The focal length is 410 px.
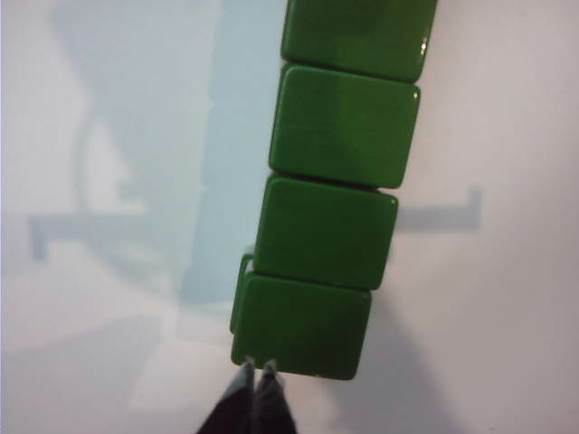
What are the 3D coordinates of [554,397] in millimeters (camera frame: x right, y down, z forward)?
(124, 87, 198)

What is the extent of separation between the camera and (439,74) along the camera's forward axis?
0.559 ft

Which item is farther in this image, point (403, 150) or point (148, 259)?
point (148, 259)

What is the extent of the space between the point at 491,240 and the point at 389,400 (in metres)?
0.088

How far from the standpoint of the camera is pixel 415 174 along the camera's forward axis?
0.177m

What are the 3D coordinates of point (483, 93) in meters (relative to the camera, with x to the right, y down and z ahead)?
(0.078, -0.052, 0.173)

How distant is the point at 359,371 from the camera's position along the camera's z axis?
19.1 cm

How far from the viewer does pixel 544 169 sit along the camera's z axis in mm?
179

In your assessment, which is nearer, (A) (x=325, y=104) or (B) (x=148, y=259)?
(A) (x=325, y=104)

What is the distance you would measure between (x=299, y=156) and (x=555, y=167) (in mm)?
122

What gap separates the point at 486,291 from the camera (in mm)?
187

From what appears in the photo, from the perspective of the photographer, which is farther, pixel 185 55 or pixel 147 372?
pixel 147 372

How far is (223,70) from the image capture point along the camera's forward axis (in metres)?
0.166

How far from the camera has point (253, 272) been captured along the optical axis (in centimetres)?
13.6

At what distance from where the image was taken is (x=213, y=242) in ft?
0.582

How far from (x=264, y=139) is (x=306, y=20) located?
0.190 feet

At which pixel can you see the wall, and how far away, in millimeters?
[339, 127], 128 millimeters

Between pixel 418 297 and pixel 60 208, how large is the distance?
0.522ft
